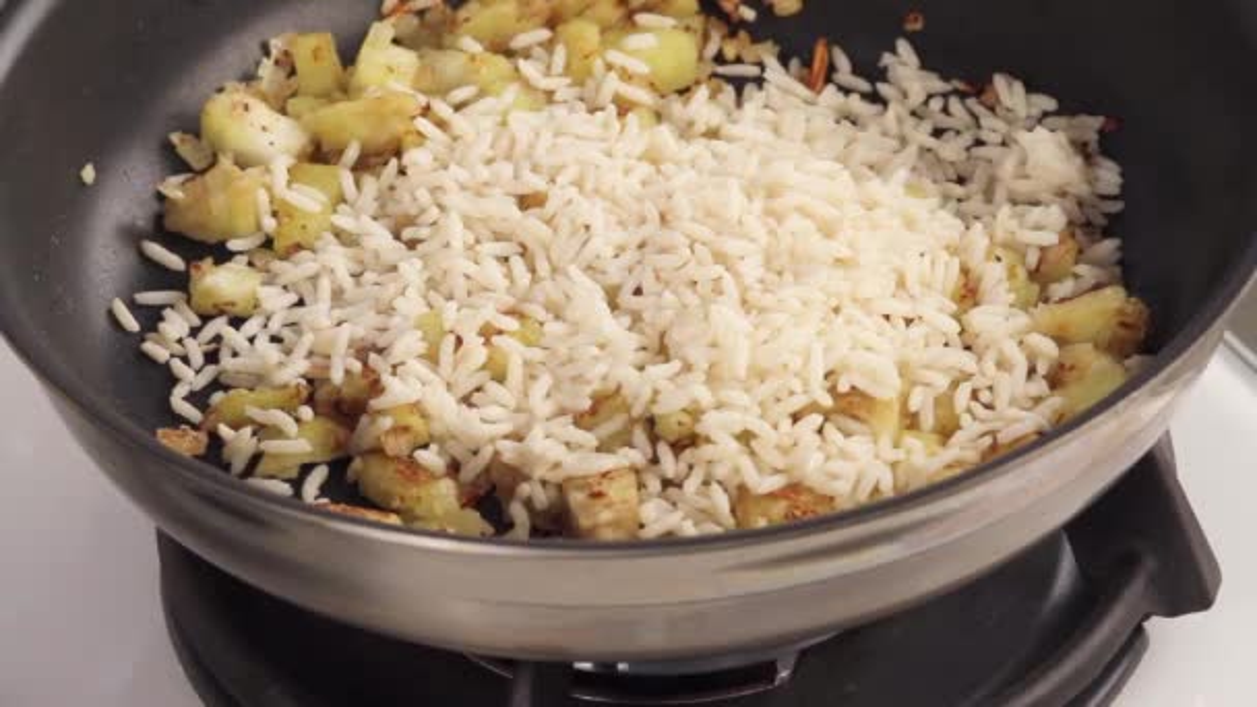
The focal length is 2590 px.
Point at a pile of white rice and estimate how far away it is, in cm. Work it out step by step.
Position in the image: (685, 278)
Opposite edges: (147, 344), (1115, 244)
Size in the image = sqrt((1115 - 147)^2 + (344 - 244)^2) = 973 px
Real size: about 17.9 cm
Distance = focal length * real size / size in the image = 2590 * 17.9 / 973 = 47.6 cm
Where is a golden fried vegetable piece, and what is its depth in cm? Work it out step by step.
Position in the image: (416, 495)
Opposite edges: (356, 464), (491, 532)
Size in the image = sqrt((491 - 356)^2 + (532 - 464)^2) = 151 px
Real size: about 2.6 cm
Distance = focal length * real size / size in the image = 2590 * 2.6 / 151 = 44.6 cm
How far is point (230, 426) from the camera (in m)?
0.47
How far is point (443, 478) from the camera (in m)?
0.45
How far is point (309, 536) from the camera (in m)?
0.38
